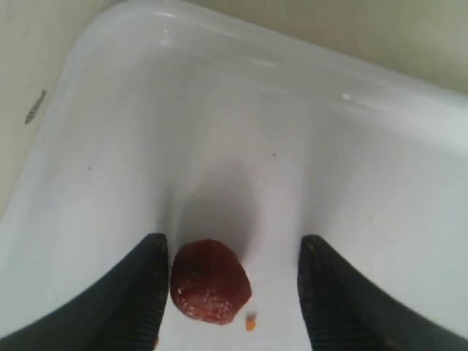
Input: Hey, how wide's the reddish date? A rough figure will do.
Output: Somewhere near 26 mm.
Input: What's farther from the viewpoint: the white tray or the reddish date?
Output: The white tray is further.
